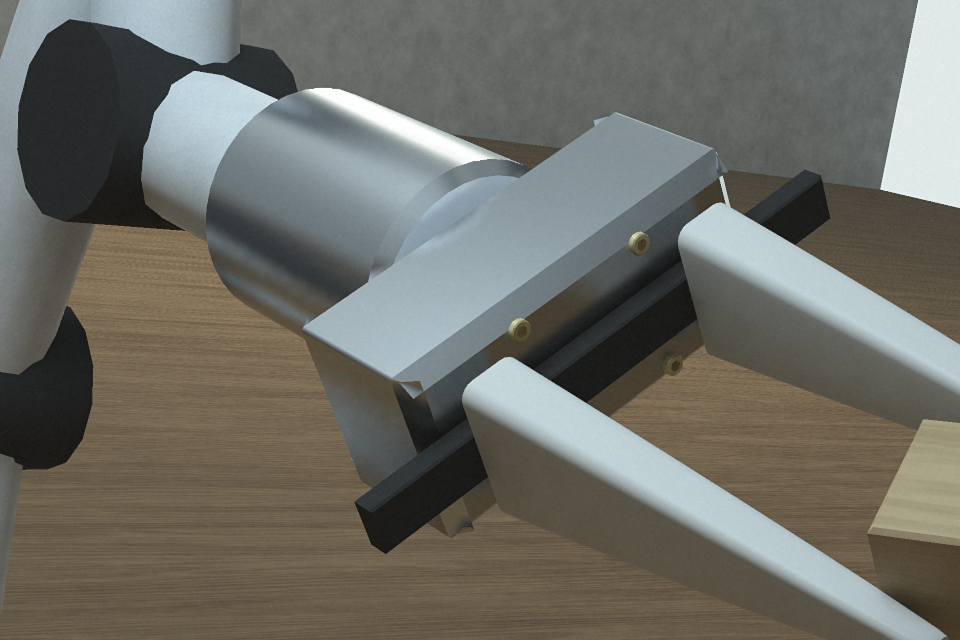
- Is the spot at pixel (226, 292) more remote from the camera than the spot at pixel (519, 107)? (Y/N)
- N.
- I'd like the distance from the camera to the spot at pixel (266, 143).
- I'd estimate 51.7 cm.
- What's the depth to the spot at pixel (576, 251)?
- Roughly 45.7 cm from the viewpoint.
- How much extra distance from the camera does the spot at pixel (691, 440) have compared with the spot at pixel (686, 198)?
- Roughly 132.3 cm farther from the camera.
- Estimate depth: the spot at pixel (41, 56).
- The depth is 59.1 cm.
